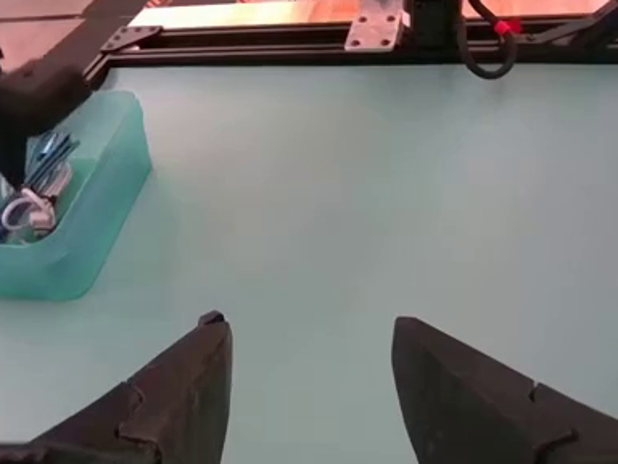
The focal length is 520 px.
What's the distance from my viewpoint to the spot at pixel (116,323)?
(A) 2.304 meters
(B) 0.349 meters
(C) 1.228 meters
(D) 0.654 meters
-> (B)
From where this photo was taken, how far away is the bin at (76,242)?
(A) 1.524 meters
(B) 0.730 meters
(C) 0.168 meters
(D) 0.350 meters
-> (D)
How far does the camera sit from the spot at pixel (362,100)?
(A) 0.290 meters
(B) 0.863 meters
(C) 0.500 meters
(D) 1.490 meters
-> (C)
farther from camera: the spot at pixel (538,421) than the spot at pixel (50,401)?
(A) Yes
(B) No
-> (B)
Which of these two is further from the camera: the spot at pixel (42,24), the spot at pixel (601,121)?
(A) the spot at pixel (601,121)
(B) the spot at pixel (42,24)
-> (B)
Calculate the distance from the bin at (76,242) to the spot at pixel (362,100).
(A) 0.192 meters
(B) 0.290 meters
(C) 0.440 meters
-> (B)
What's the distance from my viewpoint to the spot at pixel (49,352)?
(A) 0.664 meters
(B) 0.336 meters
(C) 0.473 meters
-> (B)
